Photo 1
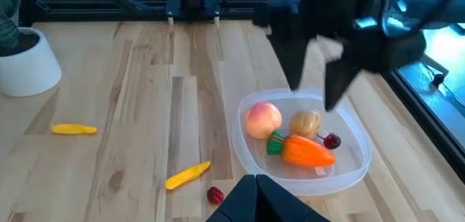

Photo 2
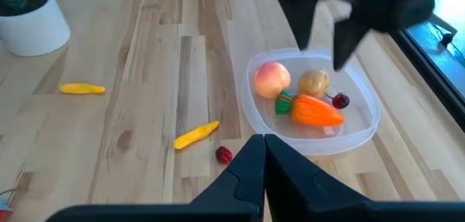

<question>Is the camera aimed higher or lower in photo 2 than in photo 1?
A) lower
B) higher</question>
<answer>A</answer>
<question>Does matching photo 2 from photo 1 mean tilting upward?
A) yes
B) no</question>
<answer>B</answer>
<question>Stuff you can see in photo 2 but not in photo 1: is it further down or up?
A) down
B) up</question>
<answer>A</answer>
